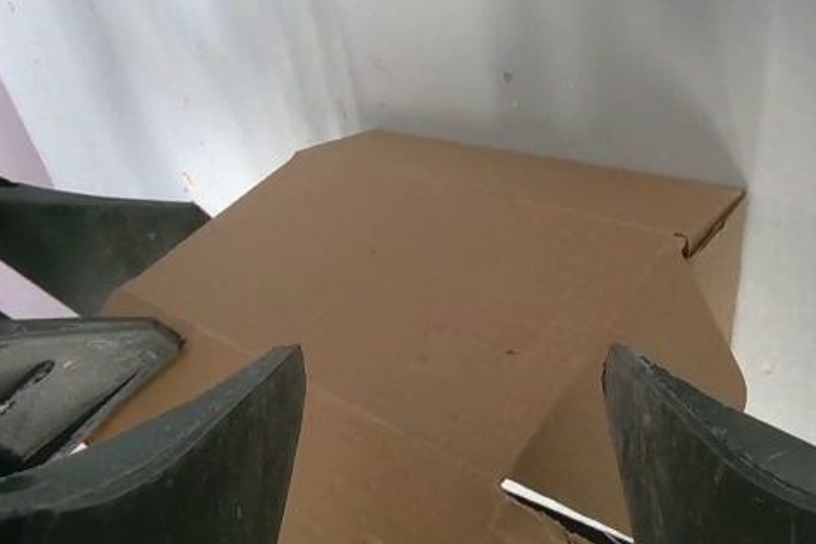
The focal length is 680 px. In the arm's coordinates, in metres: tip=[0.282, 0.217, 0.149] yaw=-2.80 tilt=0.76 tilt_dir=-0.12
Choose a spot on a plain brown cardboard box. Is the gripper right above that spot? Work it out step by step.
Plain brown cardboard box: pixel (453, 284)
Going straight down, the gripper lands at: (701, 153)
Error right in the picture ≈ -0.031 m
Error up in the picture ≈ -0.019 m
Picture right, in the arm's axes = (cos(yaw), sin(yaw)) = (cos(-2.80), sin(-2.80)) = (-0.942, -0.335)
Picture up, in the arm's axes = (-sin(yaw), cos(yaw)) = (0.335, -0.942)
Move = error right × picture right + error up × picture up = -0.031 × (-0.942, -0.335) + (-0.019) × (0.335, -0.942) = (0.023, 0.028) m
New position = tip + move = (0.282, 0.217) + (0.023, 0.028) = (0.305, 0.245) m
Length of the move = √(0.023² + 0.028²) = 0.036 m
Lined up (within 0.02 m)? 0.036 ≥ 0.02, so no
